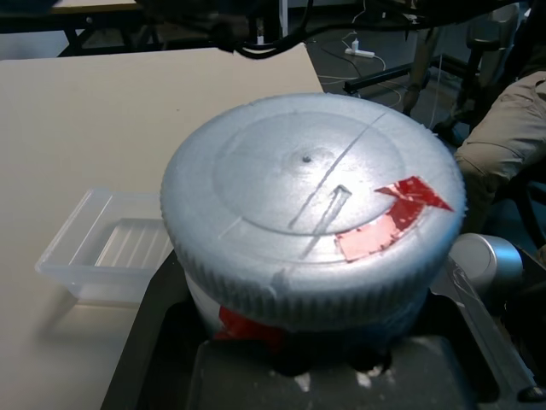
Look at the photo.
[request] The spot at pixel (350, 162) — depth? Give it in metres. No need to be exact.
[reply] The spot at pixel (350, 162) lies at roughly 0.07 m from the camera.
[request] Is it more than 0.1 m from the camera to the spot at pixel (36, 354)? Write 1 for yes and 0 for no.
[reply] 1
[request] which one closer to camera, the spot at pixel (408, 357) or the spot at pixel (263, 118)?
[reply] Weighing the spot at pixel (408, 357) against the spot at pixel (263, 118) for camera distance, the nearer is the spot at pixel (408, 357).
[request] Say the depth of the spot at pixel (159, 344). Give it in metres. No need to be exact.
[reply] From where the picture was taken, the spot at pixel (159, 344) is about 0.07 m away.
